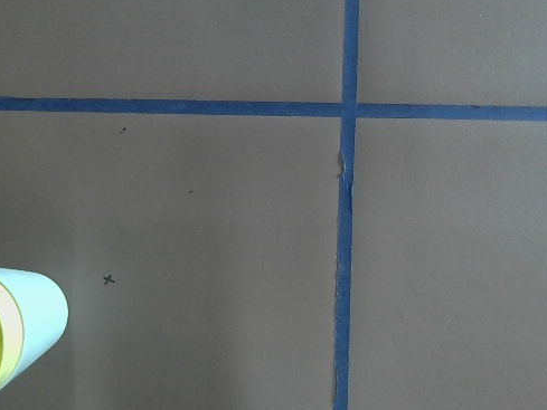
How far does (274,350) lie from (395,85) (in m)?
0.203

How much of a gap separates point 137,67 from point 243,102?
0.079 meters

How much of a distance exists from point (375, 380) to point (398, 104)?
19.3 cm

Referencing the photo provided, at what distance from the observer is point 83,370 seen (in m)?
0.357

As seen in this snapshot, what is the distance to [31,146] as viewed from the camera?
0.366m

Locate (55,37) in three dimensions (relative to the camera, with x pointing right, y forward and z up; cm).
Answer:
(-15.5, 37.1, 11.9)

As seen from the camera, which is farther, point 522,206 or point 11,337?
point 522,206

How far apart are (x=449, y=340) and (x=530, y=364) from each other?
0.191ft

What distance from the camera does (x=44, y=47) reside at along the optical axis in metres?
0.370

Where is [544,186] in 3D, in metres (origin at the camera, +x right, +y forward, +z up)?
(0.187, 0.361, 0.013)

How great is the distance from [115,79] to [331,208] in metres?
0.178

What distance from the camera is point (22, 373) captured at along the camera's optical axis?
1.173 ft

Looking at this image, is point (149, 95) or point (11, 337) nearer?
point (11, 337)

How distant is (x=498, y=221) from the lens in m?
0.360

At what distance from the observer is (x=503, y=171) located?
36.2 cm

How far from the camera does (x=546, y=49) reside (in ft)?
1.203

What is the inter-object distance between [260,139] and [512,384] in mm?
244

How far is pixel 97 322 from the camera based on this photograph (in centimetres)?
35.9

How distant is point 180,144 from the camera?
36.5 centimetres

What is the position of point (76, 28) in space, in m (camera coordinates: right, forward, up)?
(-0.140, 0.371, 0.126)
